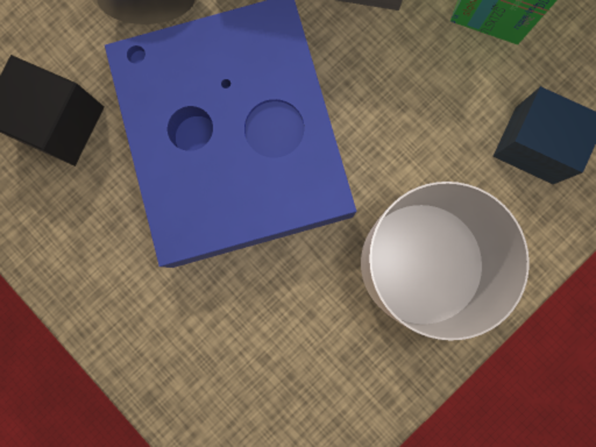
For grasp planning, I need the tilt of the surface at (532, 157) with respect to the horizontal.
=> about 90 degrees
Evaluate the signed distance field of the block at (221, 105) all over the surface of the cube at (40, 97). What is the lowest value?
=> about 2 centimeters
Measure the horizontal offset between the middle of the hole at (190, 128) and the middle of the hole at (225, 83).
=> about 5 centimeters
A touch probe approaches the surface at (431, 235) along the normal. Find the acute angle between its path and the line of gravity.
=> about 0 degrees
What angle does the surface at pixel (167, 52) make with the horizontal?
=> about 0 degrees
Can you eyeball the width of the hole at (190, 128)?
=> about 4 centimeters
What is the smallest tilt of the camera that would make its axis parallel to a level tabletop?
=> about 84 degrees
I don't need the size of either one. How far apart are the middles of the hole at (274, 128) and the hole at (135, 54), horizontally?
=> about 13 centimeters
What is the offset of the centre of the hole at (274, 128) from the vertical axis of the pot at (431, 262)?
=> about 16 centimeters
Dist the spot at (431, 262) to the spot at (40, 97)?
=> about 33 centimeters
